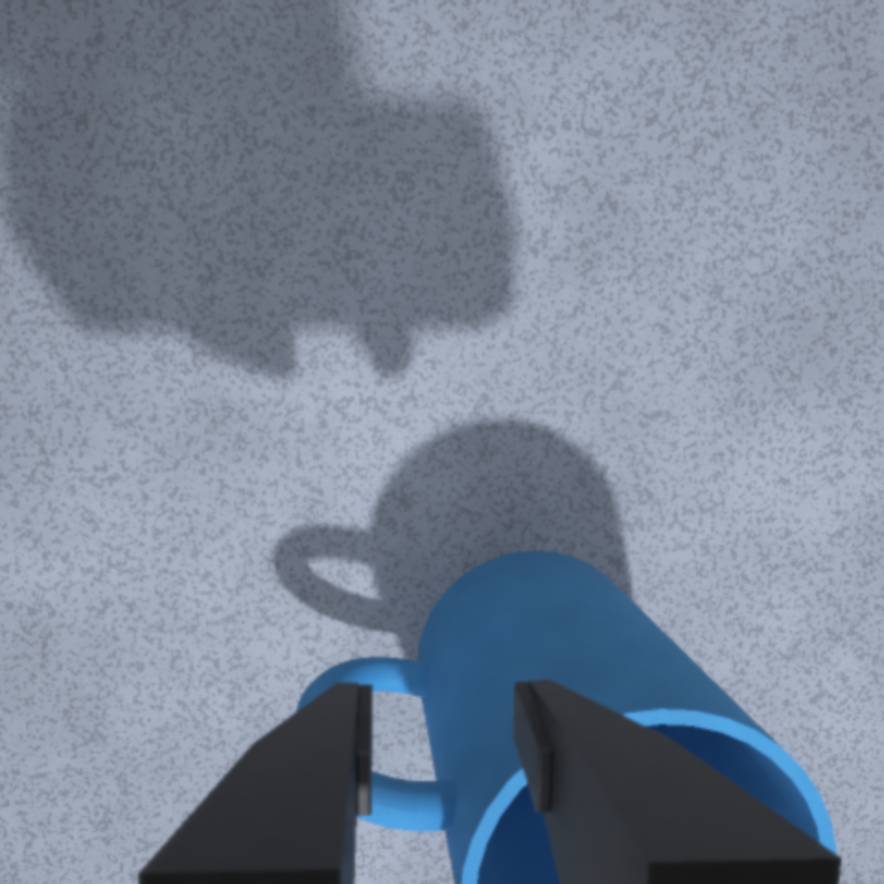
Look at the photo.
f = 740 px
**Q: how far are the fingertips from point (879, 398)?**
Around 20.1 cm to point (879, 398).

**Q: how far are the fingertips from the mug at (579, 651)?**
Around 5.8 cm to the mug at (579, 651).

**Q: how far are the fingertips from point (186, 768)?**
Around 16.1 cm to point (186, 768).

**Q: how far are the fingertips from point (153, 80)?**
Around 19.1 cm to point (153, 80).

